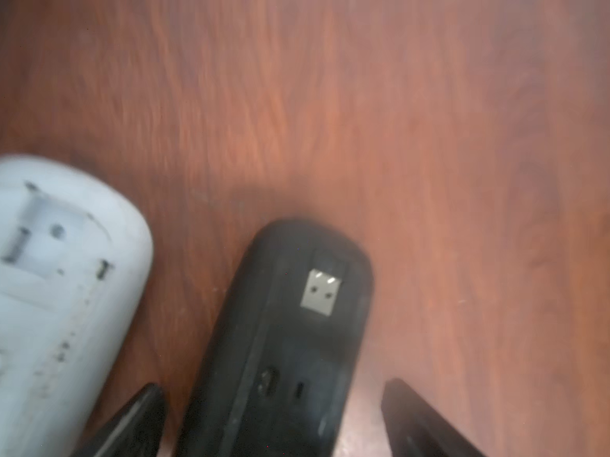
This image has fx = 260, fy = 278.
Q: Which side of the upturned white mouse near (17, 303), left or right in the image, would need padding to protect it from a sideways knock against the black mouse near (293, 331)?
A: right
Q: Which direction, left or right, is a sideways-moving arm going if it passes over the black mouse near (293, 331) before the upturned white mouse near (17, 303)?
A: left
